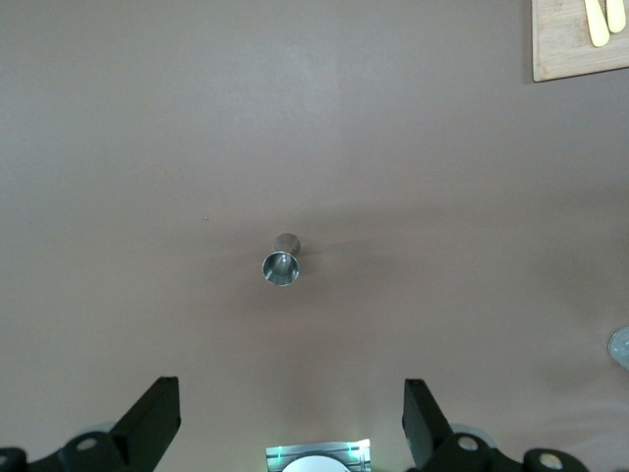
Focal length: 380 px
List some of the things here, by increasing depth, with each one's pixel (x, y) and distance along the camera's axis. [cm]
1. gold knife: [599, 29], 51.1 cm
2. wooden cutting board: [562, 46], 51.9 cm
3. silver metal cup: [280, 267], 53.9 cm

